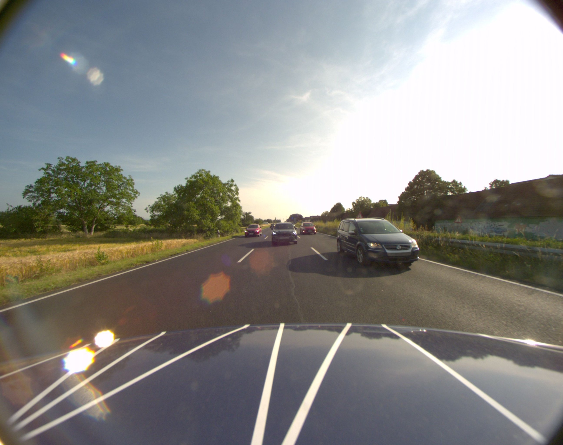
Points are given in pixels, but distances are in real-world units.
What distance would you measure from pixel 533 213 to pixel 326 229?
2135cm

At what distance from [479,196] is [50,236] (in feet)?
190

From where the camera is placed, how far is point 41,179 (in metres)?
22.5

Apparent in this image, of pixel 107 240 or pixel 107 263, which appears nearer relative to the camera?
pixel 107 263

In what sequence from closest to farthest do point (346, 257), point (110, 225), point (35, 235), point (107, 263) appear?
point (346, 257) → point (107, 263) → point (35, 235) → point (110, 225)

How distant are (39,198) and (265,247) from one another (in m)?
29.2

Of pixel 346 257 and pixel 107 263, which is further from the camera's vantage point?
pixel 107 263

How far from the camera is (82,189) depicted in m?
26.3

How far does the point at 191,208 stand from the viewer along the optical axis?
2351cm

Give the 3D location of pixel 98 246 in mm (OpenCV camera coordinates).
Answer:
(-15671, 1855, 16807)

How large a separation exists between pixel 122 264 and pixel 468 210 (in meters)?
39.5

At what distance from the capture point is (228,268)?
754 cm

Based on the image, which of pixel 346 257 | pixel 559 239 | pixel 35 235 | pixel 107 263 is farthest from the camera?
pixel 35 235

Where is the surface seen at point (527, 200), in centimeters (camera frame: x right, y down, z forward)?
(2725, -264, 2197)

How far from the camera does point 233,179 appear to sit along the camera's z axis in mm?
29711

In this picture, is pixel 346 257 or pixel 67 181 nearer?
pixel 346 257

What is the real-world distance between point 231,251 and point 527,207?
3141cm

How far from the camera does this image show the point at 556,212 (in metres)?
18.8

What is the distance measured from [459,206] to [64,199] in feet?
175

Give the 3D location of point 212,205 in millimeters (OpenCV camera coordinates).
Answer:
(-8744, -2395, 24714)

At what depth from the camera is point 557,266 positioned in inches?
189

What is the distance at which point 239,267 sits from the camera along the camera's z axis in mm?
7662

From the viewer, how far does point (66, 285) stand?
5.74 metres
